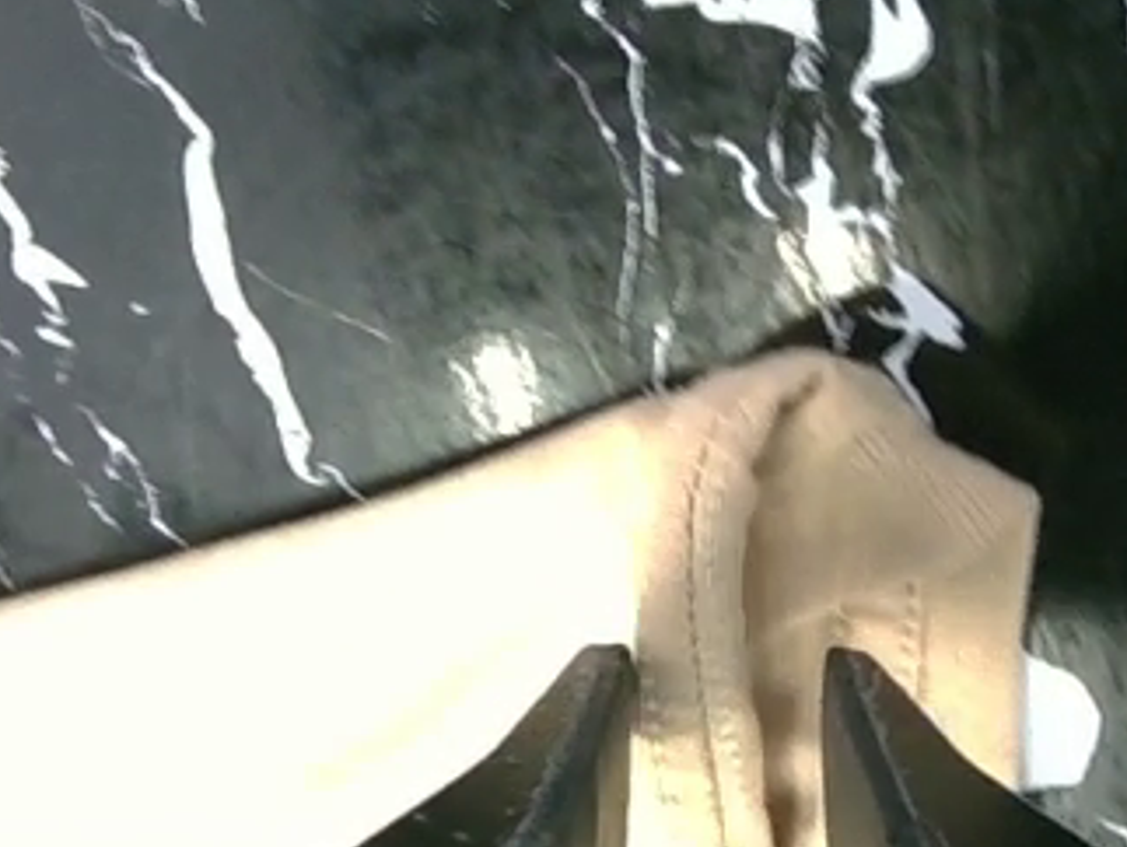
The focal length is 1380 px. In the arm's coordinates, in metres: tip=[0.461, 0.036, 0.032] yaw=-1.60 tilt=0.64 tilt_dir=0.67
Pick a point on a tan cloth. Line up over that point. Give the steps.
Tan cloth: at (152, 743)
Where the gripper would land: (746, 651)
Gap right in the image ≈ -0.118 m
Gap up in the image ≈ -0.050 m
Image right, in the arm's axes = (cos(yaw), sin(yaw)) = (cos(-1.60), sin(-1.60)) = (-0.029, -1.000)
Image up, in the arm's axes = (-sin(yaw), cos(yaw)) = (1.000, -0.029)
Move = gap right × image right + gap up × image up = -0.118 × (-0.029, -1.000) + (-0.050) × (1.000, -0.029) = (-0.047, 0.119) m
New position = tip + move = (0.461, 0.036) + (-0.047, 0.119) = (0.414, 0.155) m
Length of the move = √((-0.047)² + 0.119²) = 0.128 m
Lined up before moving (within 0.02 m)? 0.128 ≥ 0.02, so no
